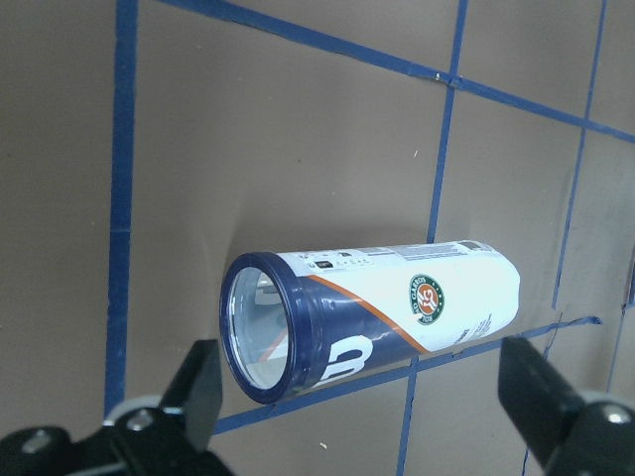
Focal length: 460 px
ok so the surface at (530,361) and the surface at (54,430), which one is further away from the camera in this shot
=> the surface at (530,361)
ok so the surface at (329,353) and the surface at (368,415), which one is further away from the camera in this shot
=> the surface at (368,415)
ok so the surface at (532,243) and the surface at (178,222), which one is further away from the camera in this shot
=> the surface at (532,243)
